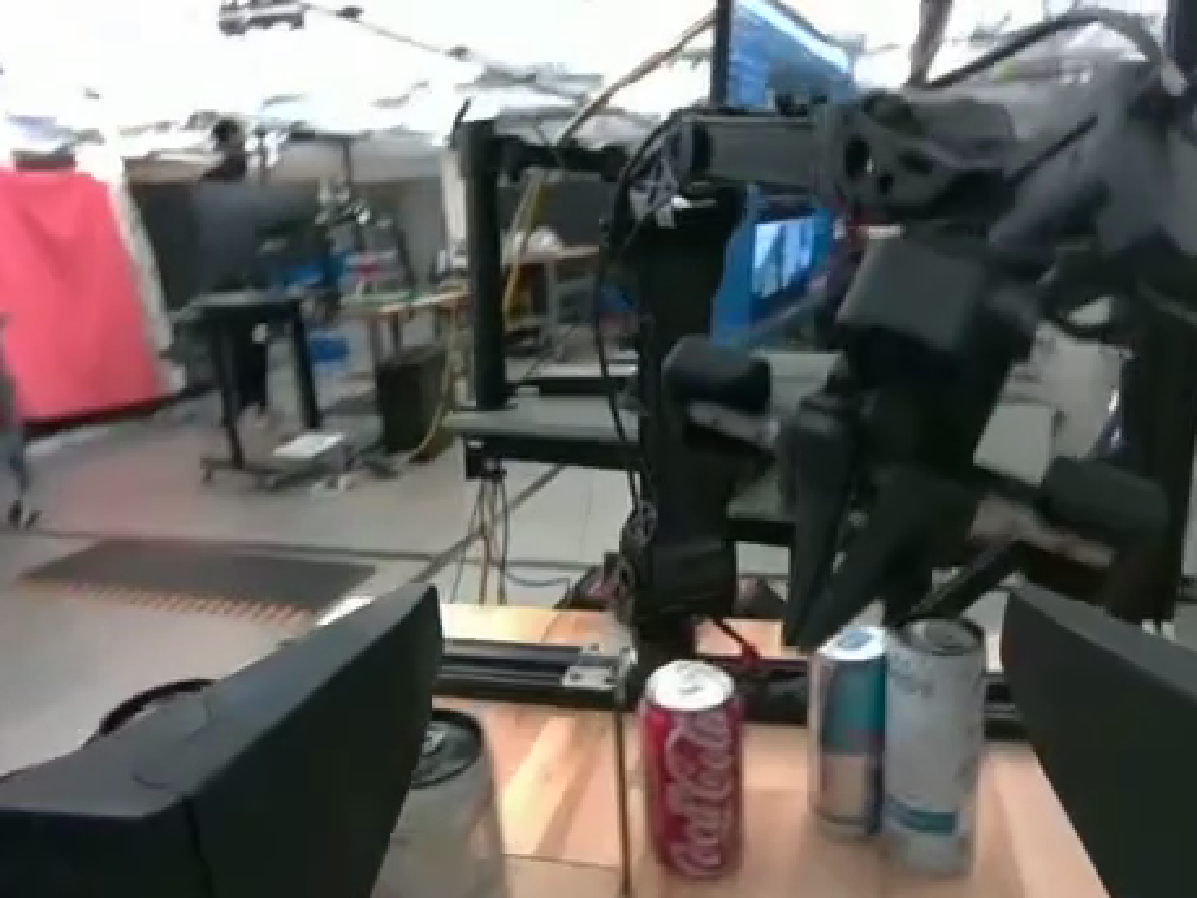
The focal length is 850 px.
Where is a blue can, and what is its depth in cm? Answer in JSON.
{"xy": [849, 730], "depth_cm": 53.5}
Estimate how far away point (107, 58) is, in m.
4.579
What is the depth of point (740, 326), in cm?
106.1
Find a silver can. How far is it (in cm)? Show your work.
Pixel: (932, 743)
Endpoints: (930, 872), (937, 620)
Apparent span = √((937 - 930)² + (872 - 620)²) = 252 px
Real span ≈ 15.9 cm
Distance from the camera = focal length × real span / apparent span = 850 × 15.9 / 252 = 53.6 cm
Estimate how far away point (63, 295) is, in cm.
471.6
